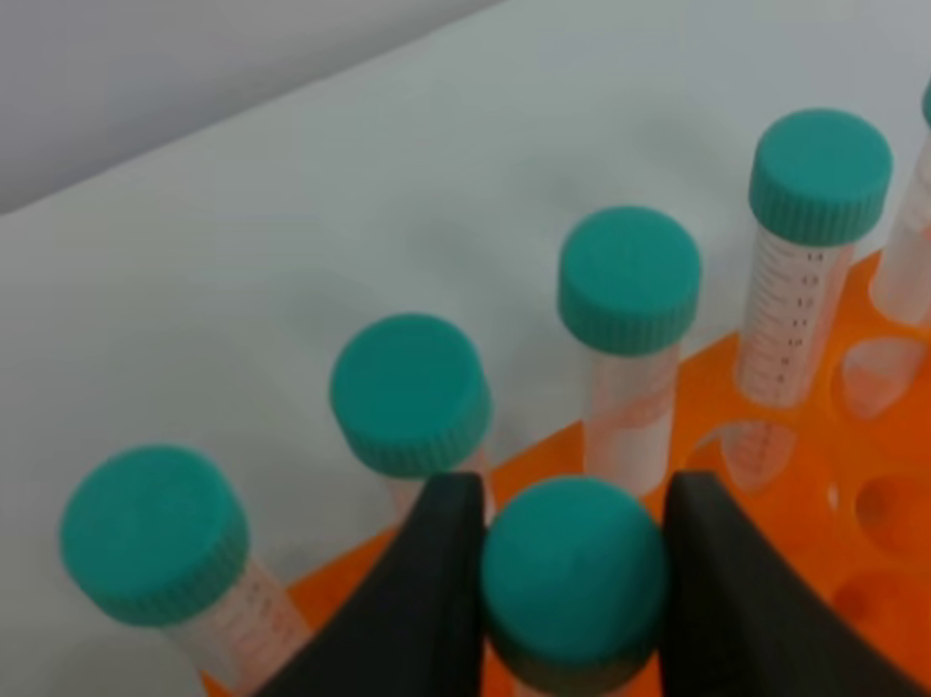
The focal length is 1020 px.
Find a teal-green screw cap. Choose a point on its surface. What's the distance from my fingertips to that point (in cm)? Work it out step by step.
Where the fingertips would meet: pixel (574, 548), depth ≈ 12.4 cm
Teal-green screw cap: pixel (575, 575), depth ≈ 10.5 cm
Forward = object depth - fingertip depth = 10.5 - 12.4 = -1.9 cm
Right of the fingertips ≈ 0.0 cm
Down from the fingertips ≈ -0.2 cm
Total distance = sqrt(forward^2 + right^2 + down^2) = sqrt((-1.9)^2 + 0.0^2 + (-0.2)^2) = 1.9 cm
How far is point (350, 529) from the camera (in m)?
0.269
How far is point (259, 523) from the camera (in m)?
0.272
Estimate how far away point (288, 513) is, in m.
0.273
